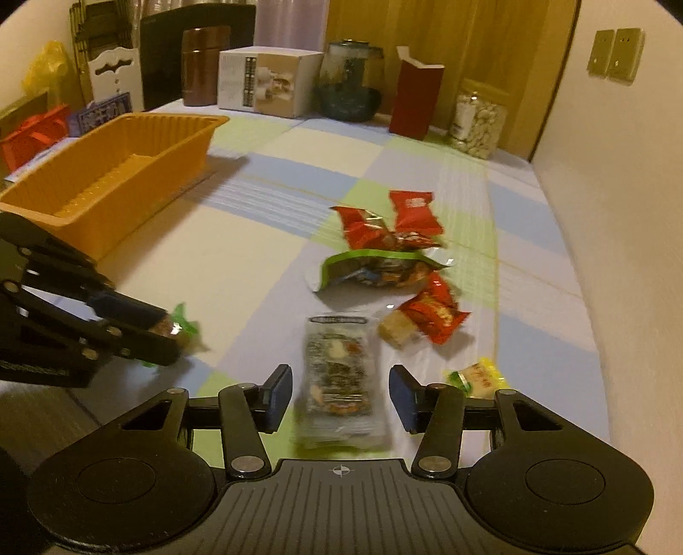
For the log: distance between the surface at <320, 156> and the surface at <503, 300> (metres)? Best guess: 0.307 m.
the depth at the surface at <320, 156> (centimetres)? Depth: 41.6 cm.
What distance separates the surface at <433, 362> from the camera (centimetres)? About 20.4 cm.
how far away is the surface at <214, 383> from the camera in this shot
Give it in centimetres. 17.5 cm.
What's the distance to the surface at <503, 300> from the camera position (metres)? 0.255 m.
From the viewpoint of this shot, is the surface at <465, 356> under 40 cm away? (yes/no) yes
